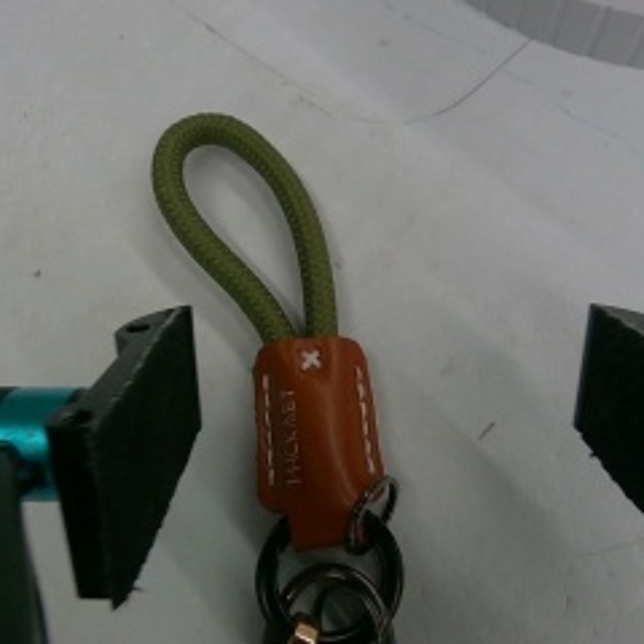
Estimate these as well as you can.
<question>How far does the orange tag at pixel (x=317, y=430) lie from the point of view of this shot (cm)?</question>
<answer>11.1cm</answer>
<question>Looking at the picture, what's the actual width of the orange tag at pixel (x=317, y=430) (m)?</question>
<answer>0.023m</answer>
